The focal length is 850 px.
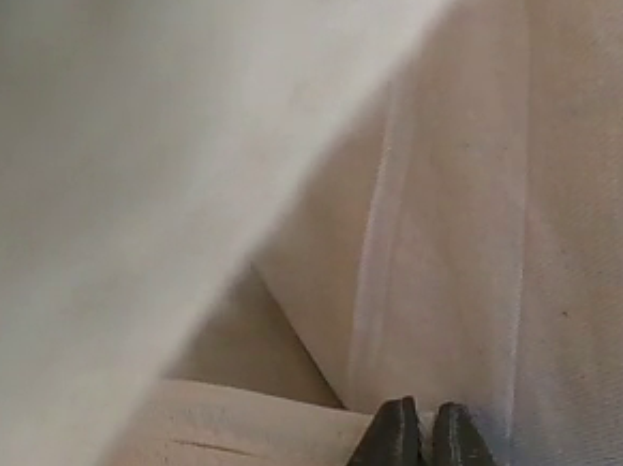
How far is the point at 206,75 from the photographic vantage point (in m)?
0.12

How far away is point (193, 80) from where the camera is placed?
125 millimetres

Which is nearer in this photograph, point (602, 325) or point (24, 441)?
point (602, 325)

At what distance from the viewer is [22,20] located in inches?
5.04

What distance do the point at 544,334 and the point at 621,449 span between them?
0.062 feet

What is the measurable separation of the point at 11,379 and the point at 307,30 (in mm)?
77

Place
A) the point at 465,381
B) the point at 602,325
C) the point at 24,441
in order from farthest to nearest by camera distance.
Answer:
the point at 24,441 > the point at 465,381 > the point at 602,325

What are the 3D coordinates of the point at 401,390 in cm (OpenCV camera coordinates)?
(1.4, 2.5, 13.4)

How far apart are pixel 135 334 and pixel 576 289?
0.08 m

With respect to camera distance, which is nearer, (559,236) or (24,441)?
(559,236)

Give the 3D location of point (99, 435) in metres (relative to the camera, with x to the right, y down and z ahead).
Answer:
(-0.037, 0.036, 0.152)

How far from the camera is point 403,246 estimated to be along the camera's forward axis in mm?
131

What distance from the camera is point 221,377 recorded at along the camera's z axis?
15.5 centimetres

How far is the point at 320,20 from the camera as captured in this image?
0.396ft

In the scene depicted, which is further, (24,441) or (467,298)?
(24,441)

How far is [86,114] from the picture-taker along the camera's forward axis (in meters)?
0.13

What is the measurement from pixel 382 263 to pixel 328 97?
2.7cm

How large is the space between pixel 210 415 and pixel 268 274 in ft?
0.09

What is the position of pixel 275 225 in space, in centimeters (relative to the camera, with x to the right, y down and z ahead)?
(-0.6, -0.1, 14.3)

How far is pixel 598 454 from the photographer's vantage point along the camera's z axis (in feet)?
0.35

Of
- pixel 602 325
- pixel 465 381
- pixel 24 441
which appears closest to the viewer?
pixel 602 325

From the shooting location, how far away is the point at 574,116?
0.10 m

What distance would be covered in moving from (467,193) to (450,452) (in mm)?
37
